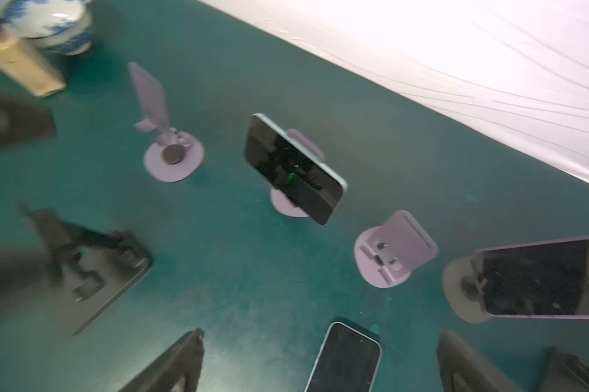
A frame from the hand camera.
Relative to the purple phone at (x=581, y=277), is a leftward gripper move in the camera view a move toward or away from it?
away from
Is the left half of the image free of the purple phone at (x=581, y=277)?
yes
